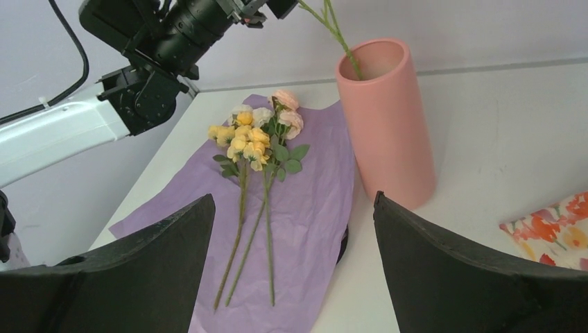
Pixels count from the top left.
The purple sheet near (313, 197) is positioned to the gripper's right.
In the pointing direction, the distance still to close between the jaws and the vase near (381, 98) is 0.19 m.
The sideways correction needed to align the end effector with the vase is 0.10 m right.
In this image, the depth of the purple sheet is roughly 0.58 m.
